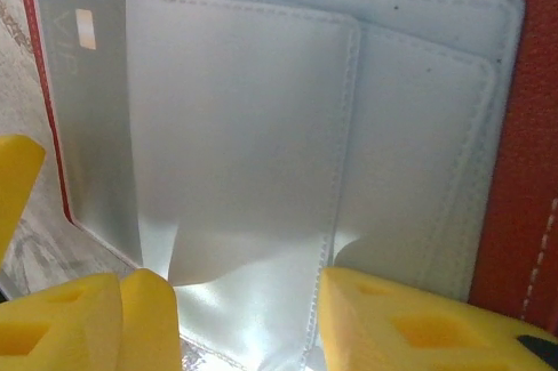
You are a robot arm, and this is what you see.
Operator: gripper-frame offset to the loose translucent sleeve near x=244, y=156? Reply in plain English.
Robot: The fingertips will meet the loose translucent sleeve near x=244, y=156 after a gripper-frame move of 0.5 cm to the right, 2.2 cm up and 1.8 cm forward.
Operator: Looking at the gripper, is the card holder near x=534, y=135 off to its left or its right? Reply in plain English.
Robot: The card holder near x=534, y=135 is positioned to the gripper's right.
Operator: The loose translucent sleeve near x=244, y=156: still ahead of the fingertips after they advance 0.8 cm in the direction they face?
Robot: Yep.
